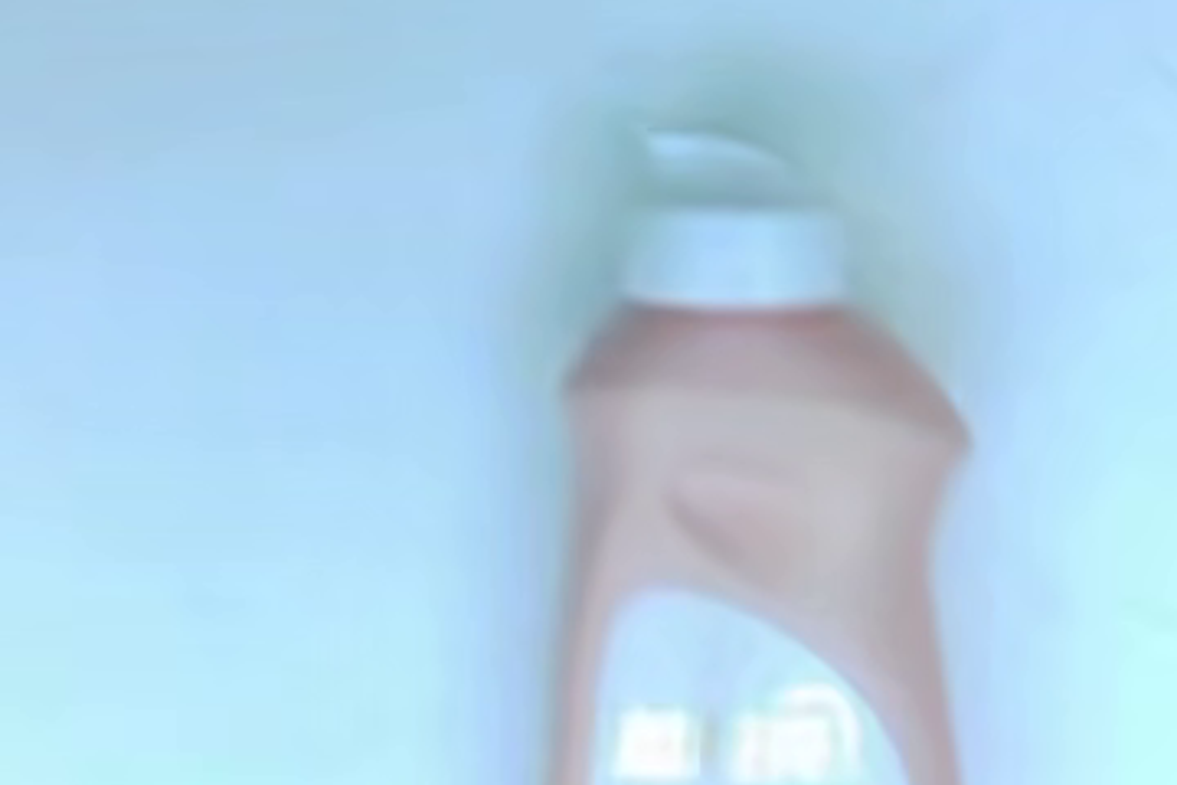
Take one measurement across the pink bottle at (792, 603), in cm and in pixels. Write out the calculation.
Physical size: about 4.6 cm
Edge pixels: (574, 594), (930, 610)
Size in pixels = sqrt((930 - 574)^2 + (610 - 594)^2) = 356 px
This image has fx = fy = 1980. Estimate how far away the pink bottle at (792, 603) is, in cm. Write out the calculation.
Distance from the camera = focal length * physical size / size in pixels = 1980 * 4.6 / 356 = 25.6 cm
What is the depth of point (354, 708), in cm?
26.4
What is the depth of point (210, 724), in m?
0.263
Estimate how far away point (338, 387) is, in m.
0.260
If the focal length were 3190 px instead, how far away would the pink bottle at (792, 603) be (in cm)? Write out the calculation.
Distance from the camera = focal length * physical size / size in pixels = 3190 * 4.6 / 356 = 41.2 cm
